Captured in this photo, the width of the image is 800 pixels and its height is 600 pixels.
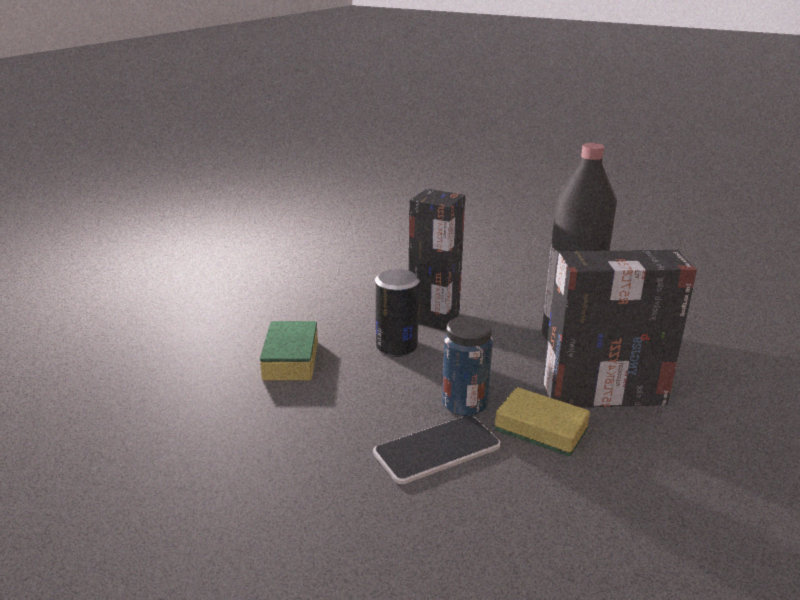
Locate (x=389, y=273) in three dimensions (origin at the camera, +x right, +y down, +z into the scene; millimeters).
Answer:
(-16, -40, 1097)

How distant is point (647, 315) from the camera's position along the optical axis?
0.94 meters

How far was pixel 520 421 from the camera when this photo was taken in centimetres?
92.6

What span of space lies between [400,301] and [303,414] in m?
0.22

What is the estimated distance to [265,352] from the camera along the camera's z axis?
3.454 feet

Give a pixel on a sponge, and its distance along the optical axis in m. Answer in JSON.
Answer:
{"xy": [289, 350], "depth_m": 1.058}

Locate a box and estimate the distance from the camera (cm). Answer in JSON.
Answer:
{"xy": [437, 254], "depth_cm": 113.3}

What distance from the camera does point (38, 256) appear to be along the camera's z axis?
1.44 meters

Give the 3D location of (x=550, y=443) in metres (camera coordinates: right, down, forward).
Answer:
(0.190, 0.181, 0.915)

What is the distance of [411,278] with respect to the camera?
108.2 centimetres

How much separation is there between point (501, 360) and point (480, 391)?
15.6cm

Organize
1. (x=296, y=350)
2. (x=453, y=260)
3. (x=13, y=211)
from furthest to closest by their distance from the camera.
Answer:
(x=13, y=211) > (x=453, y=260) > (x=296, y=350)

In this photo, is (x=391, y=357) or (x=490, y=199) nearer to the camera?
(x=391, y=357)

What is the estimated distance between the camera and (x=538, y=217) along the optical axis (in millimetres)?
1652

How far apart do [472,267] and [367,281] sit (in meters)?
0.21

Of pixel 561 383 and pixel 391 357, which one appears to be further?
pixel 391 357

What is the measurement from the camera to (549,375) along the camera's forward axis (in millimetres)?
1014

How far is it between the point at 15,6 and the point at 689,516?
386.5cm

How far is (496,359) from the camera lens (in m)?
1.11
